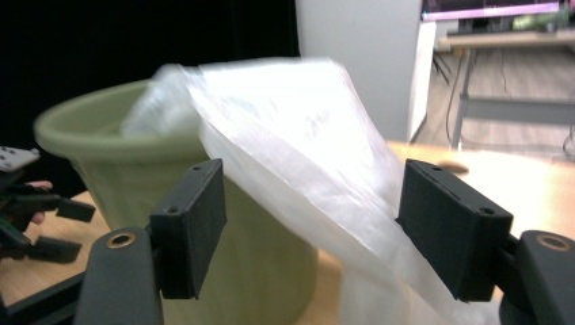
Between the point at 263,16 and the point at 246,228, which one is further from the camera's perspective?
the point at 263,16

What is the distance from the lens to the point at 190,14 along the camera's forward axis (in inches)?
57.95

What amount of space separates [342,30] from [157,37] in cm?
105.9

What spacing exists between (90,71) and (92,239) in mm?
1026

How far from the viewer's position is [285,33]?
1.560 m

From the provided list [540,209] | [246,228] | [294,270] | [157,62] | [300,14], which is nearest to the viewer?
[246,228]

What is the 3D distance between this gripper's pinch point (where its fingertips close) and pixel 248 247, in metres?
0.101

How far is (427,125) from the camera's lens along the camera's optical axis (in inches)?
94.21

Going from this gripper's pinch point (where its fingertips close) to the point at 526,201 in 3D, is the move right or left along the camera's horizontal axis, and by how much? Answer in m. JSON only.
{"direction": "right", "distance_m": 0.315}

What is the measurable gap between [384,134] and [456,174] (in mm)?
1516

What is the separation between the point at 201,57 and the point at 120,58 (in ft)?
1.443

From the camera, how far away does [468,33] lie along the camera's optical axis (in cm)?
148.5

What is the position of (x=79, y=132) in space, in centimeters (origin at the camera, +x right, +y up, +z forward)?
(-16.2, 2.4, 22.8)

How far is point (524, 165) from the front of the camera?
1.582ft

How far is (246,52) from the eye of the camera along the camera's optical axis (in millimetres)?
1626

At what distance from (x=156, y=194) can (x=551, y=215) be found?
451 mm

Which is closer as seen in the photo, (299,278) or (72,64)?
(299,278)

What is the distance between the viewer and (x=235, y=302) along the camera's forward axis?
21.3cm

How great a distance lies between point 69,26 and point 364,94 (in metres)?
1.531

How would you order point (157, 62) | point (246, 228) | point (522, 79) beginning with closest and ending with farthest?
point (246, 228) → point (157, 62) → point (522, 79)

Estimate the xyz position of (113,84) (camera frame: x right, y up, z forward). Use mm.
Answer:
(-729, 331, 1233)

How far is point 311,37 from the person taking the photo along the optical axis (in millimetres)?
1901

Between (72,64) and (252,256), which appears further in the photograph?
(72,64)

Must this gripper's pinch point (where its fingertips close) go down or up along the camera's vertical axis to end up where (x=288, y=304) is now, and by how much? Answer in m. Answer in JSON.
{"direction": "down", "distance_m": 0.109}

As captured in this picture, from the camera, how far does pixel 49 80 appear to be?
41.28 inches

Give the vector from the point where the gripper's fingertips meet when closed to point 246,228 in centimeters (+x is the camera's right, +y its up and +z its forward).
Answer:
(-3.5, -3.4, 7.6)

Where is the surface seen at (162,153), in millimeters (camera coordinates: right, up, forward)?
(-65, 5, 154)
